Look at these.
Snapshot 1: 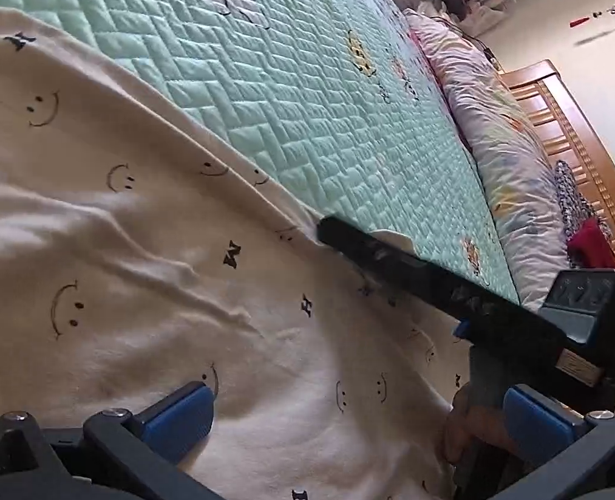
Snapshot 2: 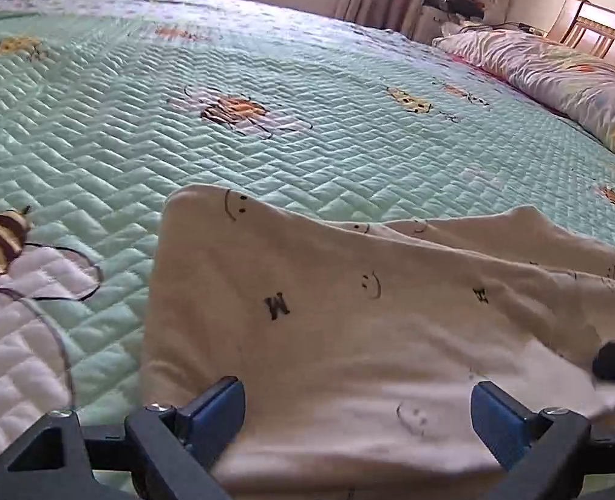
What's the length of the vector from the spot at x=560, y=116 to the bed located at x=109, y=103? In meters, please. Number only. 1.24
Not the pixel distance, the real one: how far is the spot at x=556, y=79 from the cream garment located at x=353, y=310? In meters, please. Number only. 1.36
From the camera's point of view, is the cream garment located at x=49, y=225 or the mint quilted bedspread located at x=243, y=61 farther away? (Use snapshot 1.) mint quilted bedspread
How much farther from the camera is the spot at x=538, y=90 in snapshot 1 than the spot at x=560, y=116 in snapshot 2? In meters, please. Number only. 0.71
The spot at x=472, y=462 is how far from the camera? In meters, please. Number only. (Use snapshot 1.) 0.25
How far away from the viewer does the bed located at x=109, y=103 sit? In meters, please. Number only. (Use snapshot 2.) 0.37
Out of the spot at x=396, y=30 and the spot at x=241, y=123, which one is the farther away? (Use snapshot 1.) spot at x=396, y=30
